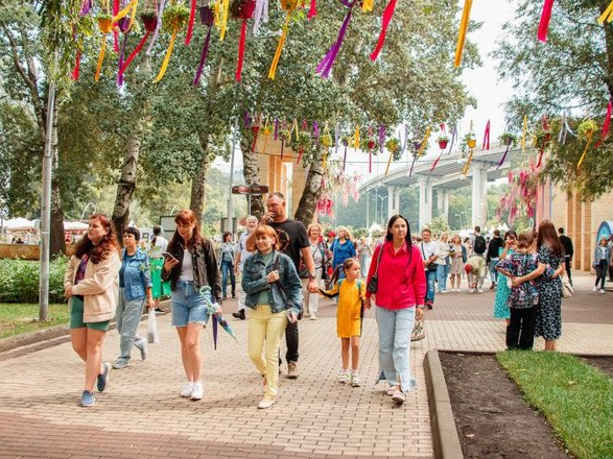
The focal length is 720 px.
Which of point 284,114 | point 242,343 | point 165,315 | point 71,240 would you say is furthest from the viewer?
point 71,240

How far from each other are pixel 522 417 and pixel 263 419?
7.12ft

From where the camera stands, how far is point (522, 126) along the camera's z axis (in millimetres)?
23809

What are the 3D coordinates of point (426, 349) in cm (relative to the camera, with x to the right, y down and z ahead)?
(169, 170, 1026)

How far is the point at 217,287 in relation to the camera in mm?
7201

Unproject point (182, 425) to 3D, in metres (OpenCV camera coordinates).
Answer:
(-1.03, 1.62, 5.97)

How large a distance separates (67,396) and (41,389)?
49cm

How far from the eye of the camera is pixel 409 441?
5.64 metres

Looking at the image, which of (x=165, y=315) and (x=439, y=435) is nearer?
(x=439, y=435)

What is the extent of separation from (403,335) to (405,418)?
840 mm

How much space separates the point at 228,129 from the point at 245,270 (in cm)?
1775

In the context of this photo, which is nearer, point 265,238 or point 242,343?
point 265,238

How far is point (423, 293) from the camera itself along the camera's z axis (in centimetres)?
704

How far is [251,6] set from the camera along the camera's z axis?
327 inches

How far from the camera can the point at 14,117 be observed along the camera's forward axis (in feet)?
96.5

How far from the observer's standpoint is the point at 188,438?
556 cm

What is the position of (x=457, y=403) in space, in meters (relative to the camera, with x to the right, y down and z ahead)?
(1.38, 1.58, 6.62)

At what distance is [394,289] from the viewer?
275 inches

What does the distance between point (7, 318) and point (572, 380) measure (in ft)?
32.3

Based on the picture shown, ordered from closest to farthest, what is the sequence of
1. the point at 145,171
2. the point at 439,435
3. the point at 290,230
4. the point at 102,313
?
the point at 439,435 < the point at 102,313 < the point at 290,230 < the point at 145,171

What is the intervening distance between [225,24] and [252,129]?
48.3 feet

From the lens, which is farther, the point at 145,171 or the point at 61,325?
the point at 145,171

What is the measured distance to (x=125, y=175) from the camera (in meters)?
22.6
